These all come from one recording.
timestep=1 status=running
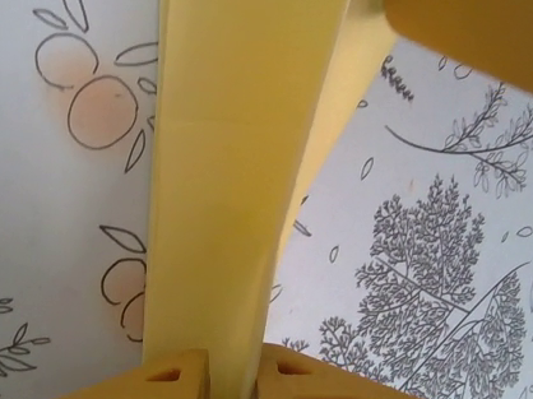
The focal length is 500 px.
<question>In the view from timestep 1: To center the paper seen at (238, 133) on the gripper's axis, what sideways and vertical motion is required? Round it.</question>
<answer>0.00 meters to the right / 0.04 meters up</answer>
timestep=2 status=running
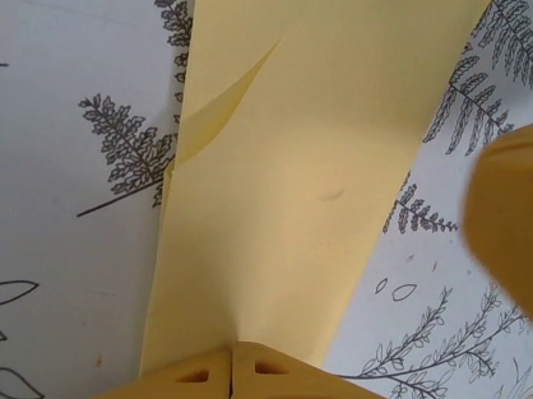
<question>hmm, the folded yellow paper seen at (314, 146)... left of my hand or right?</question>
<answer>Right</answer>
